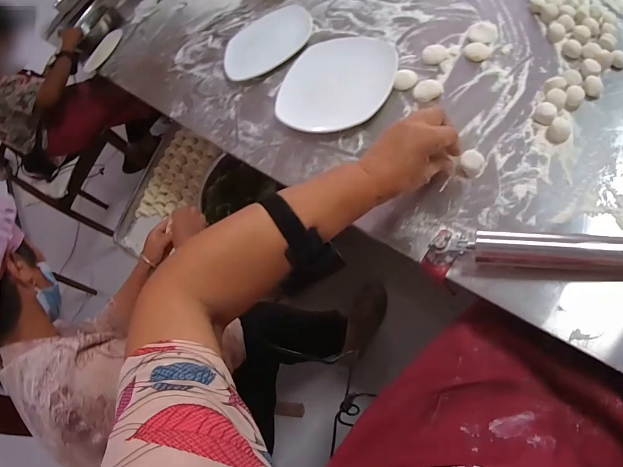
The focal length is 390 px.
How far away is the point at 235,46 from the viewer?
66.3 cm

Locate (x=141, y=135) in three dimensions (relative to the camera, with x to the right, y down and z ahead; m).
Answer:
(-0.724, -0.391, 1.464)

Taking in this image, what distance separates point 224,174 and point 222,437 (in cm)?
80.0

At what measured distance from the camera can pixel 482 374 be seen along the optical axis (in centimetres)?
37.9

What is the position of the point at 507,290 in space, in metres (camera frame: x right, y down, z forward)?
(0.201, 0.061, 0.361)

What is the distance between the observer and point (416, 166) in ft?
1.213

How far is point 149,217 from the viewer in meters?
1.061

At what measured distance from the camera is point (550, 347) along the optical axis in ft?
1.175

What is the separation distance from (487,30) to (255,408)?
79.4cm

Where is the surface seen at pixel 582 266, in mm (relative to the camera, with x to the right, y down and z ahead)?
(268, 34, 317)

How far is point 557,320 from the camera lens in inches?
12.94

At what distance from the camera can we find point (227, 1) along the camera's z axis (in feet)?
2.636

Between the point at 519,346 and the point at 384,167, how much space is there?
253 mm

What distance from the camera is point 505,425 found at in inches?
12.21

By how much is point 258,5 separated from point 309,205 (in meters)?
0.633

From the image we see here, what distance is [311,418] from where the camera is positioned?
0.986 m

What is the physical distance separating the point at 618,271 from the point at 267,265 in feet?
1.140
